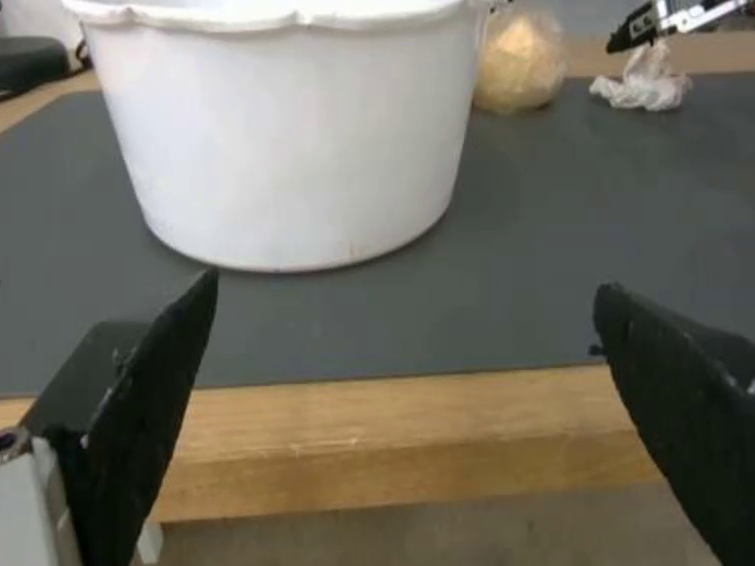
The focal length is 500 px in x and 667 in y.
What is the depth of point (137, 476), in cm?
9.1
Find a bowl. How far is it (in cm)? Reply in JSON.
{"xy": [287, 116], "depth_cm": 19.6}
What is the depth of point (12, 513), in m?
0.066
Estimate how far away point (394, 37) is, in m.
0.192
